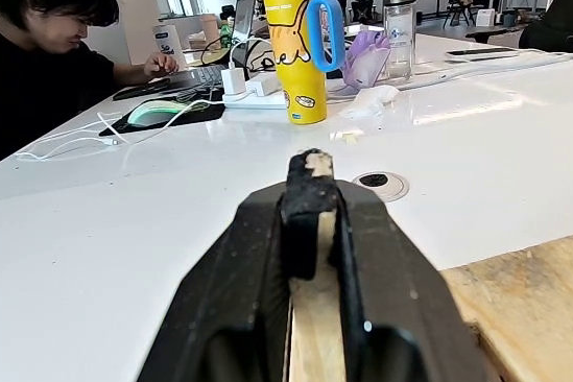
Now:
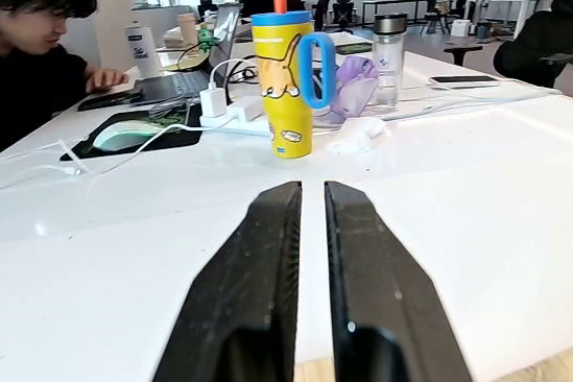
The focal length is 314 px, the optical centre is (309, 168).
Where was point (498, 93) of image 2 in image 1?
[515, 61]
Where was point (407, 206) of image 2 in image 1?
[416, 153]
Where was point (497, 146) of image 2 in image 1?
[509, 103]
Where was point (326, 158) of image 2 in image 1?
[339, 122]
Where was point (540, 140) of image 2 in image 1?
[554, 95]
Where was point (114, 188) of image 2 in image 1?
[147, 153]
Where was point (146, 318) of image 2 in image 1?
[177, 240]
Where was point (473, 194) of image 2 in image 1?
[481, 141]
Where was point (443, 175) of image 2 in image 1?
[452, 128]
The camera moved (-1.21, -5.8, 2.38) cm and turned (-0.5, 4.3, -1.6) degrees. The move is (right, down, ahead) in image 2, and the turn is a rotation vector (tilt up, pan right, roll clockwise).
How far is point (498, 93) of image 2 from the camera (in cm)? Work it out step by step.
In image 1: (515, 61)
Lens distortion: small
With the camera's turn undone = (515, 61) rotated by (0.5, -4.3, 1.6) degrees = (486, 68)
Shift in y = 68 - 93 = -25 px
Pixels from centre = 68 - 168 = -100 px
Depth = (focal length * move down - pixels from centre * move ahead) / shift = (314 * (-5.8) - (-100) * 2.38) / (-25) = (-1821.2 - (-238)) / (-25) = -1583.2 / (-25) = 63.3 cm
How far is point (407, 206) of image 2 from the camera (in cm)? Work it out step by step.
In image 1: (416, 153)
Lens distortion: small
With the camera's turn undone = (416, 153) rotated by (0.5, -4.3, 1.6) degrees = (391, 153)
Shift in y = 153 - 206 = -53 px
Pixels from centre = 153 - 168 = -15 px
Depth = (focal length * move down - pixels from centre * move ahead) / shift = (314 * (-5.8) - (-15) * 2.38) / (-53) = (-1821.2 - (-35.7)) / (-53) = -1785.5 / (-53) = 33.7 cm
